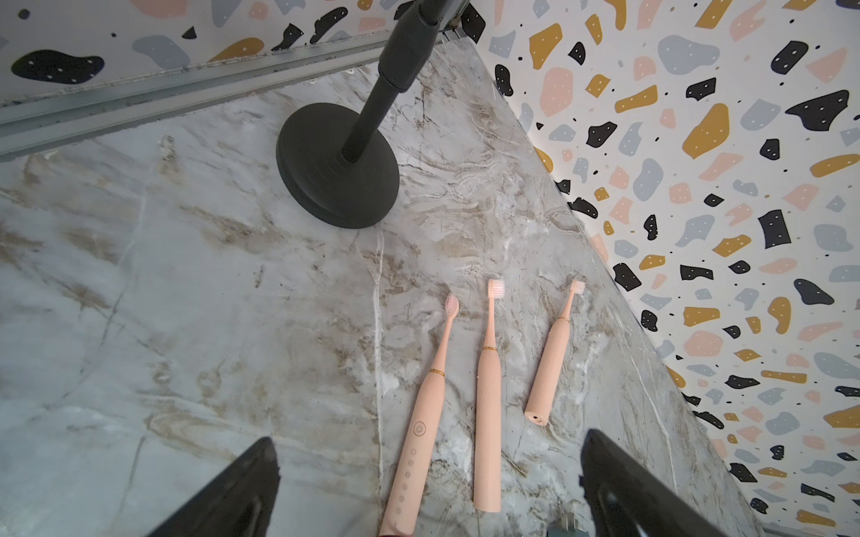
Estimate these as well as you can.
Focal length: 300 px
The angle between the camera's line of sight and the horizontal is 51 degrees.
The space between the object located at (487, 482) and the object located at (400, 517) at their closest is 1.5 inches.
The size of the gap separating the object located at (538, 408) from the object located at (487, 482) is 2.1 inches.
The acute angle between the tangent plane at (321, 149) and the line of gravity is 82 degrees.
